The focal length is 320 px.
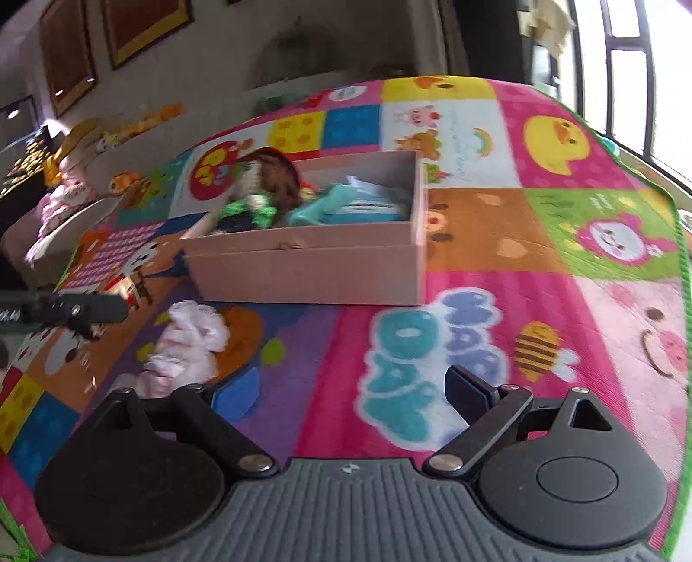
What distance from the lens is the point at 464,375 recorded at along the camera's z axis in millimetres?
116

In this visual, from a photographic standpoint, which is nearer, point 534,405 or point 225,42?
point 534,405

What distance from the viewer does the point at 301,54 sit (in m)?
1.055

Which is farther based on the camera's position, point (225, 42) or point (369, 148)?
point (225, 42)

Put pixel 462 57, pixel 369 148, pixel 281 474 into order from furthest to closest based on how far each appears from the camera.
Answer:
pixel 462 57 > pixel 369 148 > pixel 281 474

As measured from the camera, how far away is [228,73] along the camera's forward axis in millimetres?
1206

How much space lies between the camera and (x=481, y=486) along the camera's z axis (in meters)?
0.046

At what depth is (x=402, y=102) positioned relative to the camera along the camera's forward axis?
0.475 meters

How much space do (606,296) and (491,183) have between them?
24.8cm

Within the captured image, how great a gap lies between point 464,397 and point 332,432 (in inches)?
3.39

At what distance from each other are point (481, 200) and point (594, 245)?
0.498 feet

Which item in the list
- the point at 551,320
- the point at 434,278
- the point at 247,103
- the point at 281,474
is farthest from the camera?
the point at 247,103

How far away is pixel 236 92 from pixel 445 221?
1.425 meters

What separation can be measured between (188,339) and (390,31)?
1397 millimetres

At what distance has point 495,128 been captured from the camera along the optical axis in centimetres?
42.1

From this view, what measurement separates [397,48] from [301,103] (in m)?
0.865

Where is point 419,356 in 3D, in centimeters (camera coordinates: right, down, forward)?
(4.4, 4.1, 20.2)

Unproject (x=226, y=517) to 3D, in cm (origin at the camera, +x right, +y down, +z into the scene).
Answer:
(-2.0, 3.6, 3.9)

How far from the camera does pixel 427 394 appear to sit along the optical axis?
0.585 feet

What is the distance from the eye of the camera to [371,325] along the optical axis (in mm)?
231

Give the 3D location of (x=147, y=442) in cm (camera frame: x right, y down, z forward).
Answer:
(-4.4, 3.3, 5.4)

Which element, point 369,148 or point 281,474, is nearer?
point 281,474

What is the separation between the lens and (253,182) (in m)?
0.285
